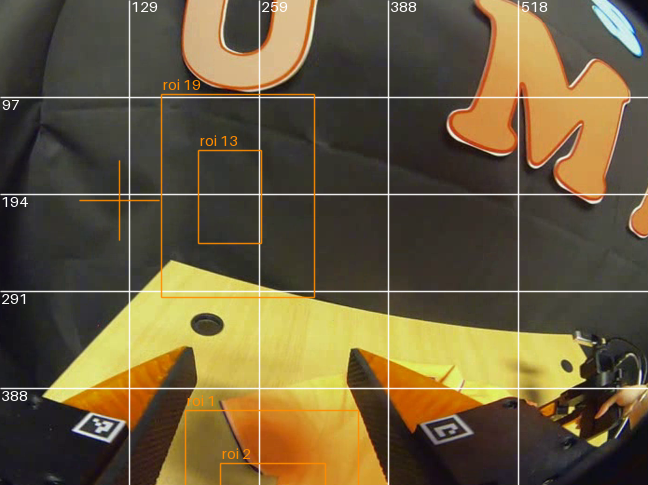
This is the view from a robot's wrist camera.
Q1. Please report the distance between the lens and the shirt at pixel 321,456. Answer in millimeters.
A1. 288 mm

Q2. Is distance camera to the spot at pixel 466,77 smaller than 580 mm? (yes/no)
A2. yes

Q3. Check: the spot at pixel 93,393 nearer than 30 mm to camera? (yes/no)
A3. no

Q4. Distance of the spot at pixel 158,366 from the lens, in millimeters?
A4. 116 mm

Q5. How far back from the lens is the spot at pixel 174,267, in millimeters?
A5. 553 mm

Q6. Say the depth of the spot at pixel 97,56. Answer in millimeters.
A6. 316 mm

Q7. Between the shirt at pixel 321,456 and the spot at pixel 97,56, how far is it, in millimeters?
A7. 806 mm

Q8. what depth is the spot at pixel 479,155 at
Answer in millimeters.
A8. 395 mm

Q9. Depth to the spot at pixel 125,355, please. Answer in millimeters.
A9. 334 mm

